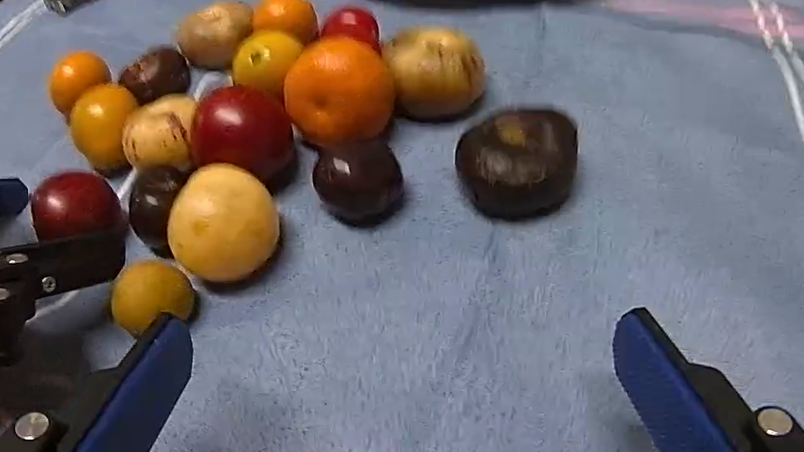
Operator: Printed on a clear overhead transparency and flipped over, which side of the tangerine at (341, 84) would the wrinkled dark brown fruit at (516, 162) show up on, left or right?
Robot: left
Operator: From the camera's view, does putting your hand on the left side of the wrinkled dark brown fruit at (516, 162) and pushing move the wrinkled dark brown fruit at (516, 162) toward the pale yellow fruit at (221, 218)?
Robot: no
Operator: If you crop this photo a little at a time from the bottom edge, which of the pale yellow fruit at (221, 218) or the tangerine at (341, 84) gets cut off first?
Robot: the pale yellow fruit
